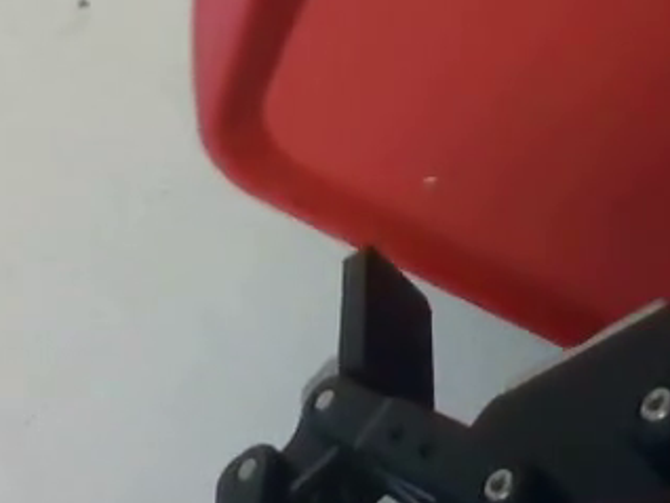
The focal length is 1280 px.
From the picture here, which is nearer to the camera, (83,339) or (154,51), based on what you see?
(154,51)

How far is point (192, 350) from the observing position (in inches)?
17.47

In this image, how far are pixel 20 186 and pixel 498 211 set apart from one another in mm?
153

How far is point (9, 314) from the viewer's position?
1.468 feet

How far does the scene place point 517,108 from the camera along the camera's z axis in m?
0.373

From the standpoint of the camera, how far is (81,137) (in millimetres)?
405

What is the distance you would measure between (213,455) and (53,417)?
2.34 inches

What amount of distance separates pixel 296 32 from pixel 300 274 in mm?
85

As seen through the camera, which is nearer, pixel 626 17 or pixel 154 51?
pixel 626 17

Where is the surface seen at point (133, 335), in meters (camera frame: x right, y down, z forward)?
(-0.069, 0.029, 0.444)

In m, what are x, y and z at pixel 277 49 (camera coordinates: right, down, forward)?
(-0.016, -0.058, 0.372)

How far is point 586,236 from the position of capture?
0.394 metres

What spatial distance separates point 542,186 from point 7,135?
16.7cm

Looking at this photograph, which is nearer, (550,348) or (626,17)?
(626,17)

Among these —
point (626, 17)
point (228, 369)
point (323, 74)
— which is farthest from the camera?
point (228, 369)

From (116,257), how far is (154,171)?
0.123 feet

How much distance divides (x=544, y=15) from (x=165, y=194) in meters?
0.133

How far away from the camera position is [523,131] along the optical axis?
37.7cm

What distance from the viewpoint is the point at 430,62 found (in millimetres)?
370

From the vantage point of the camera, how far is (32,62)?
392 millimetres

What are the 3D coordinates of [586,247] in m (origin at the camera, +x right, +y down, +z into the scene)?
(0.078, -0.001, 0.396)

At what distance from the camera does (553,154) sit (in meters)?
0.380

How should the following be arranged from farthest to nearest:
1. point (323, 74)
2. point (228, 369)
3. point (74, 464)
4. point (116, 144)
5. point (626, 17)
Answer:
point (74, 464), point (228, 369), point (116, 144), point (323, 74), point (626, 17)
